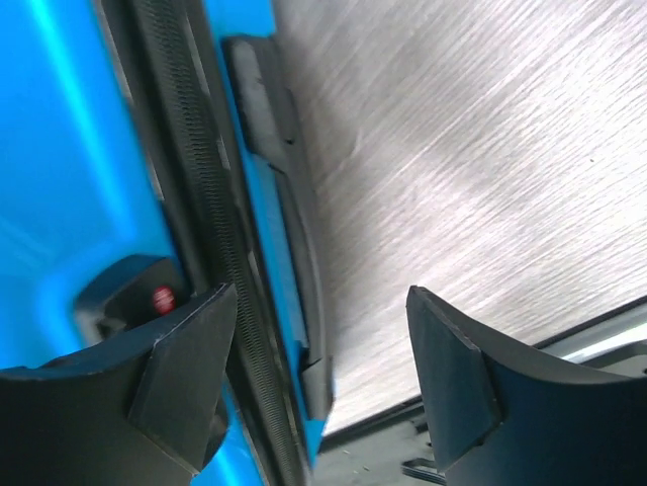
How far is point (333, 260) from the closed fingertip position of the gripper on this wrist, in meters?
0.151

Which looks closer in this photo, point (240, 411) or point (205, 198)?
point (205, 198)

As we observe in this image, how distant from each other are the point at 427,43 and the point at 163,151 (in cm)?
15.0

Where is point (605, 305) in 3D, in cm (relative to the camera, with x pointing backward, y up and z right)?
(-24.4, -3.9, 17.4)

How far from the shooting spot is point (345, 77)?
0.763ft

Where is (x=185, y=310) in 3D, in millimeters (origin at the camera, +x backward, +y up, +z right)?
(-111, -19, -39)

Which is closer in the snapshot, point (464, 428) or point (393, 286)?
point (464, 428)

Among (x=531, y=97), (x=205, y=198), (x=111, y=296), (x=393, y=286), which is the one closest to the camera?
(x=111, y=296)

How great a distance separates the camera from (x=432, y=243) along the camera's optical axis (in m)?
0.264

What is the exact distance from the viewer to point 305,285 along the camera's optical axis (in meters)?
0.223

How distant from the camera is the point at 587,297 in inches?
9.65

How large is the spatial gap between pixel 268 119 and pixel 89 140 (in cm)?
7.5

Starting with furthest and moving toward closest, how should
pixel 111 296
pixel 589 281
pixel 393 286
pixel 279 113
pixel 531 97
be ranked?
pixel 393 286, pixel 589 281, pixel 531 97, pixel 279 113, pixel 111 296

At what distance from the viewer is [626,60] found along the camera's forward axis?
0.606 feet

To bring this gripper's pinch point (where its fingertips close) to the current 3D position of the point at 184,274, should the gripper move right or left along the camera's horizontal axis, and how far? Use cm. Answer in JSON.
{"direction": "left", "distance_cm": 5.3}

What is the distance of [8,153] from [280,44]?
0.168m

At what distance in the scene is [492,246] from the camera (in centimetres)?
25.1

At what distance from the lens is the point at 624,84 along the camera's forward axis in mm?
189

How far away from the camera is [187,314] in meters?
0.106

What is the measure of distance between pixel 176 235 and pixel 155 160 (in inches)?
1.13

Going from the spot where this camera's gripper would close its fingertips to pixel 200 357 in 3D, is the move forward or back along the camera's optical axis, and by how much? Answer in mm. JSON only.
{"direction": "back", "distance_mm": 42}

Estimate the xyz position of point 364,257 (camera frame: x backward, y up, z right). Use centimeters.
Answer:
(-28.8, -1.1, 2.9)

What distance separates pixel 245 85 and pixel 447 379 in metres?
0.140

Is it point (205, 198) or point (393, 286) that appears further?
point (393, 286)

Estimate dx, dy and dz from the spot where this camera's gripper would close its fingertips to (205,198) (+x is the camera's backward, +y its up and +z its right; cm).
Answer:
(-0.9, 3.5, -4.5)

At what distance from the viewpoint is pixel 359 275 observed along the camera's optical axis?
11.72 inches

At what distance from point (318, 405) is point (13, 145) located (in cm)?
20.9
